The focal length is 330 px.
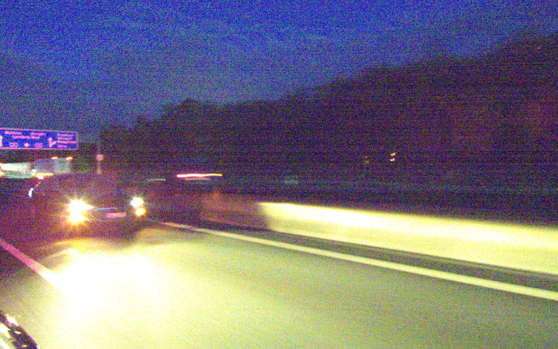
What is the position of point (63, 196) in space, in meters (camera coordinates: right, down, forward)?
(-6.98, 0.70, 10.60)

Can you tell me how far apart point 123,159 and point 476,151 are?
6342 cm

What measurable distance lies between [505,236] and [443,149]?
2605cm

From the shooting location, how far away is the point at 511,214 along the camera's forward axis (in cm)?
527

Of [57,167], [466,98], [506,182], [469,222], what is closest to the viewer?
[469,222]

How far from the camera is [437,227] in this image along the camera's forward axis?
593cm

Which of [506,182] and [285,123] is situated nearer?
[506,182]

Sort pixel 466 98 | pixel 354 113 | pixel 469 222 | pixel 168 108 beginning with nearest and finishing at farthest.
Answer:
pixel 469 222, pixel 466 98, pixel 354 113, pixel 168 108

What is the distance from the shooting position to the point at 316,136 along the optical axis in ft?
122

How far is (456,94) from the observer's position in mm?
30289

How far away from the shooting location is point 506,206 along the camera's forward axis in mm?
5535

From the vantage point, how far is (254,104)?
41.4m

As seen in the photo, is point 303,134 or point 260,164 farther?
point 260,164

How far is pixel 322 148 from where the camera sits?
3504cm

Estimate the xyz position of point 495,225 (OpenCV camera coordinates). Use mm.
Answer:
(3508, 796, 5385)

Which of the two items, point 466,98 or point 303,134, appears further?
point 303,134

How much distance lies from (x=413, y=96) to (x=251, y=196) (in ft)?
85.2

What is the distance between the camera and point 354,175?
31.5m

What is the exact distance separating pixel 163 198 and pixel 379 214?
8.39 metres

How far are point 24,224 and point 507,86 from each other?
94.5ft

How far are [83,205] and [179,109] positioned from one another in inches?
2664

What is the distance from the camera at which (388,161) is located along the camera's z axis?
3100 centimetres

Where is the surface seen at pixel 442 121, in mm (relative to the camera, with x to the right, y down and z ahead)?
(14196, -4510, 28590)
